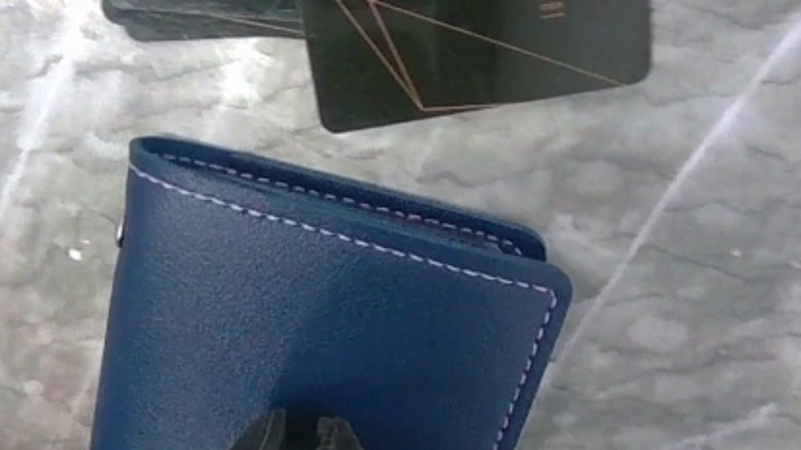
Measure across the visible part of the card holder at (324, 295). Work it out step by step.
True size ≈ 7.8 cm
Edges: (106, 342), (532, 400)
Size in the image = √((532 - 106)² + (400 - 342)²) = 430 px
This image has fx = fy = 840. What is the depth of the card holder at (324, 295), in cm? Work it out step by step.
Depth = focal length · true size / size in the image = 840 · 7.8 / 430 = 15.2 cm
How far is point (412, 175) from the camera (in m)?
0.147
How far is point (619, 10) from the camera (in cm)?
13.1
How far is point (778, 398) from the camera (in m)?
0.153
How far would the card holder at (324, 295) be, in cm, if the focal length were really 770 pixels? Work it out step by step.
Depth = focal length · true size / size in the image = 770 · 7.8 / 430 = 14.0 cm
